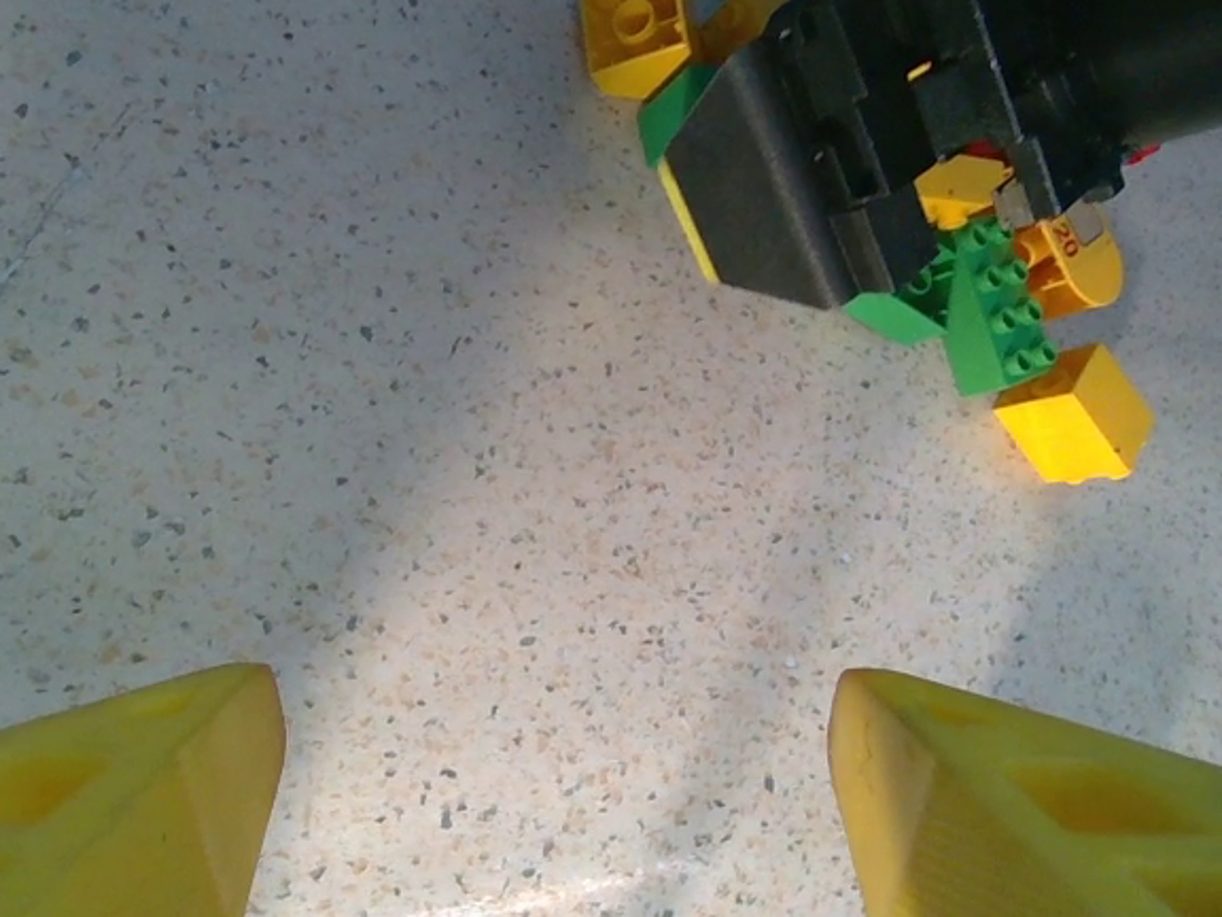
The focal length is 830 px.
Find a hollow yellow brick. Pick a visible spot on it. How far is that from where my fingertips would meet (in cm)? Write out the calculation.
Where the fingertips would meet: pixel (554, 712), depth ≈ 9.3 cm
Hollow yellow brick: pixel (1078, 421), depth ≈ 29.5 cm
Forward = object depth - fingertip depth = 29.5 - 9.3 = 20.2 cm
Right of the fingertips ≈ 19.2 cm
Down from the fingertips ≈ -3.0 cm
Distance = √(forward² + right² + down²) = √(20.2² + 19.2² + (-3.0)²) = 28.0 cm
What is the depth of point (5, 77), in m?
0.193
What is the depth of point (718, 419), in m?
0.262
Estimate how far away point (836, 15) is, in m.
0.159
